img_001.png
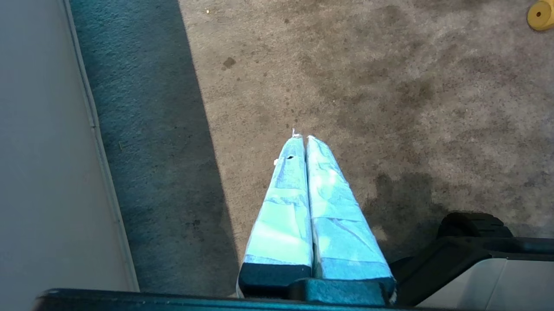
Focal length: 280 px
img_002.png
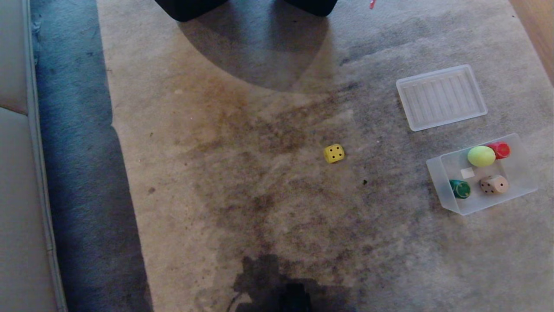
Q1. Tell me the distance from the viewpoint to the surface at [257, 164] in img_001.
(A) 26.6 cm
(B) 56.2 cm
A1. B

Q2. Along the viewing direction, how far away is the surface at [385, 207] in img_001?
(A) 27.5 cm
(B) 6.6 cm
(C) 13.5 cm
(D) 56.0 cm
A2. D

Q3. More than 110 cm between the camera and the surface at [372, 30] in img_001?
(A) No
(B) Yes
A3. A

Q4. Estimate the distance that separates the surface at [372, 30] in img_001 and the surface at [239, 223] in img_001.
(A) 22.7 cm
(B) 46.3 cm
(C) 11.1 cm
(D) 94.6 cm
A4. B

